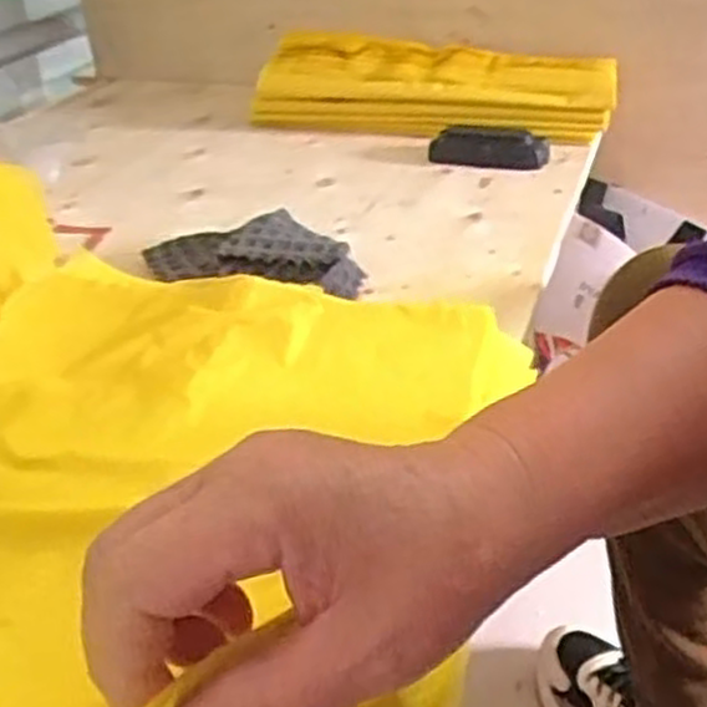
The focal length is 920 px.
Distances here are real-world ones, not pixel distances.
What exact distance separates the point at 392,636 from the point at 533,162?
67.2cm

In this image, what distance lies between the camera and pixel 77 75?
1295mm

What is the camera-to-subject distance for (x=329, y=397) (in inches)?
18.62

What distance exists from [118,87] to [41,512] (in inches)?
35.62

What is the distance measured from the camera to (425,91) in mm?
928

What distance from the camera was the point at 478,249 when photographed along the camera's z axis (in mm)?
692

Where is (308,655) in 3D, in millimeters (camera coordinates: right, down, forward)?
(-10, 72, 229)

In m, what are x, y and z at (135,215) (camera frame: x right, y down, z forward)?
(-0.181, -0.118, 0.818)

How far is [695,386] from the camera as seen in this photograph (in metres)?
0.274

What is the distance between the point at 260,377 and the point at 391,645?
26.8cm

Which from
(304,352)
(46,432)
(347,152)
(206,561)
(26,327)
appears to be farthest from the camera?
(347,152)

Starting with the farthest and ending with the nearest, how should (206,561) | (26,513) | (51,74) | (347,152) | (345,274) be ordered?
(51,74)
(347,152)
(345,274)
(26,513)
(206,561)

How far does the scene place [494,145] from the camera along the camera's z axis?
83.6cm

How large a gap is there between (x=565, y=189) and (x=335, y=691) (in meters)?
0.627

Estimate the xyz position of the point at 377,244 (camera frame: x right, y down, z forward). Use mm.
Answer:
(21, -85, 716)

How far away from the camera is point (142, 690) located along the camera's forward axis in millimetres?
226

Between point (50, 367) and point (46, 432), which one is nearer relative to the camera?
point (46, 432)

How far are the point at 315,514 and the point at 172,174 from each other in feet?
2.319

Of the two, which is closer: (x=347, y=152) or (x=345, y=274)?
(x=345, y=274)

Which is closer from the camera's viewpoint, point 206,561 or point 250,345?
point 206,561

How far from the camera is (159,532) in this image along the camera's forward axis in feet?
0.747

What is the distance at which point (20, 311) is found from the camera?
0.568 meters

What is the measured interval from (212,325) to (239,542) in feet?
1.009
